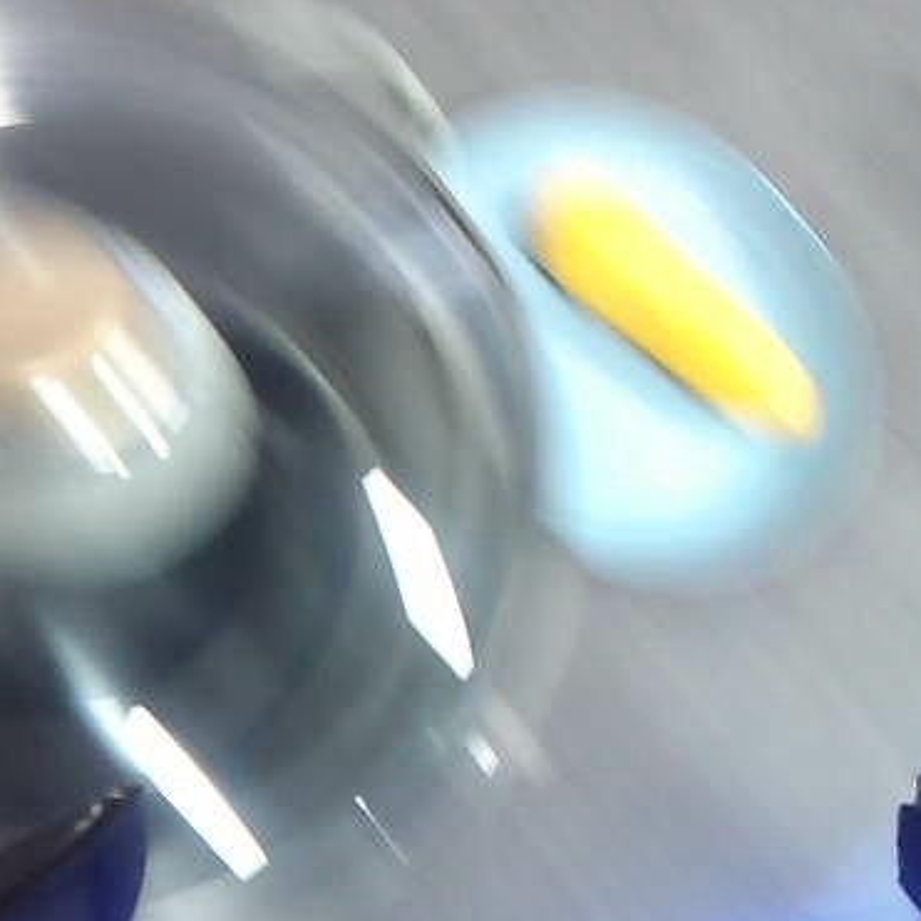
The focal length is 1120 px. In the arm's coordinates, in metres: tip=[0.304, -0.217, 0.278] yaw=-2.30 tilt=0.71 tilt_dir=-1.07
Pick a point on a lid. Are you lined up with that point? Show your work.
Lid: pixel (43, 366)
Where the gripper would land if it went straight down: (311, 905)
Gap right in the picture ≈ -0.073 m
Gap up in the picture ≈ 0.090 m
Picture right, in the arm's axes = (cos(yaw), sin(yaw)) = (cos(-2.30), sin(-2.30)) = (-0.666, -0.746)
Picture up, in the arm's axes = (-sin(yaw), cos(yaw)) = (0.746, -0.666)
Move = gap right × picture right + gap up × picture up = -0.073 × (-0.666, -0.746) + 0.090 × (0.746, -0.666) = (0.116, -0.005) m
Target = tip + move = (0.304, -0.217) + (0.116, -0.005) = (0.420, -0.222) m
Length of the move = √(0.116² + (-0.005)²) = 0.116 m
Lined up (within 0.02 m)? 0.116 ≥ 0.02, so no
